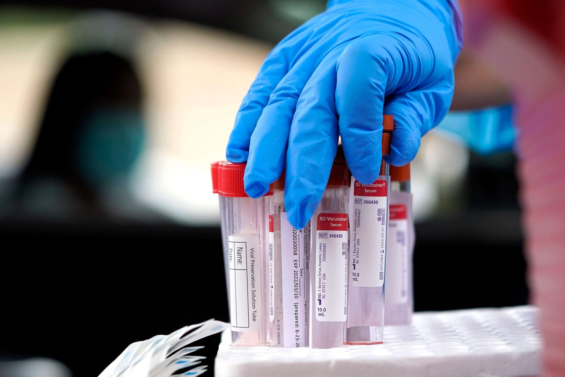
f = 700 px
3D distance between point column 312, row 304 and the red and white label seen at column 368, row 232 - 0.039 m
3D distance between the test tube seen at column 368, row 252 and the white label on tube seen at column 294, row 284 - 0.035 m
3D distance between point column 557, row 93 and point column 284, row 275 - 0.149 m
the test tube seen at column 368, row 252 distance to camera - 0.301 m
